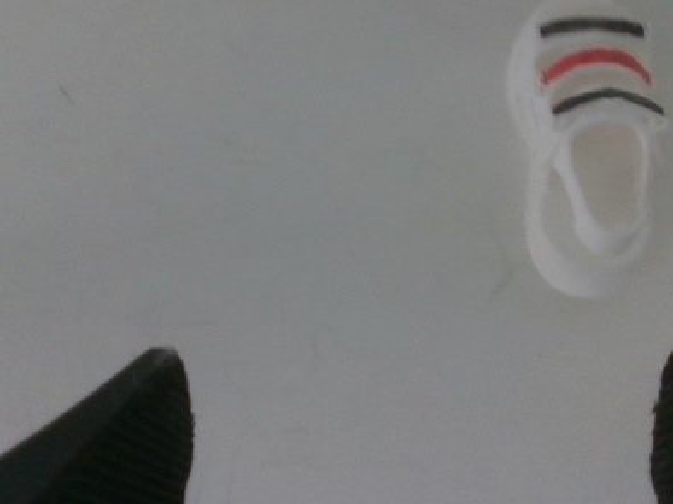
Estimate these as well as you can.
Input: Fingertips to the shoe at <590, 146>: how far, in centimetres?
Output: 17.4 cm
